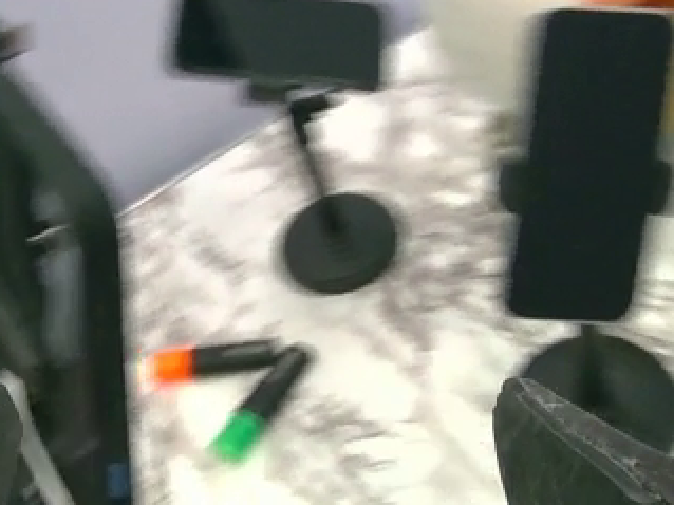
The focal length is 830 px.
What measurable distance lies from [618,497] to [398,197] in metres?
0.664

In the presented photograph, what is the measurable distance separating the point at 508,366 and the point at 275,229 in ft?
0.884

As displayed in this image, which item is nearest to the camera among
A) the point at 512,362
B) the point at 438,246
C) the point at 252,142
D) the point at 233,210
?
the point at 512,362

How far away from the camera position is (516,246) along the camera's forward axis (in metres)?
0.401

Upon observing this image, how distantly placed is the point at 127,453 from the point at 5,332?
0.055 metres

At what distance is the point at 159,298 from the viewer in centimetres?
74.2

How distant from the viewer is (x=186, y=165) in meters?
0.923

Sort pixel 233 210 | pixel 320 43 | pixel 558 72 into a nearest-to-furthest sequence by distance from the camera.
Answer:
pixel 558 72 → pixel 320 43 → pixel 233 210

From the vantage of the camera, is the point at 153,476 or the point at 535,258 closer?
the point at 535,258

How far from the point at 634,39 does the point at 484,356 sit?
284mm

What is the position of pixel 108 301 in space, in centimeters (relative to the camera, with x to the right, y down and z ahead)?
(-5.2, 1.1, 18.6)

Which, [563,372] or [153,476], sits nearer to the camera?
[563,372]

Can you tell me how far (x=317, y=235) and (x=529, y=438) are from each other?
0.595 meters

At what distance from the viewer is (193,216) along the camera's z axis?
0.815m

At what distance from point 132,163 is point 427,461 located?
1.608 ft

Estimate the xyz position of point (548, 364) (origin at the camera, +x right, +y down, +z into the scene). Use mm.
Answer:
(142, 76, 569)

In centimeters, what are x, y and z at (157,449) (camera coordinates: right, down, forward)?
(-13.8, 15.1, 62.3)

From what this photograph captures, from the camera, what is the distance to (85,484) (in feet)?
0.760

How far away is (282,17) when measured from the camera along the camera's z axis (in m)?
0.560

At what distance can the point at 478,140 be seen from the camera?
78.3cm

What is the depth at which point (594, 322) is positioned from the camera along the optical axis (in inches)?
16.28

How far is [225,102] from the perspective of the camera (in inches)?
35.89
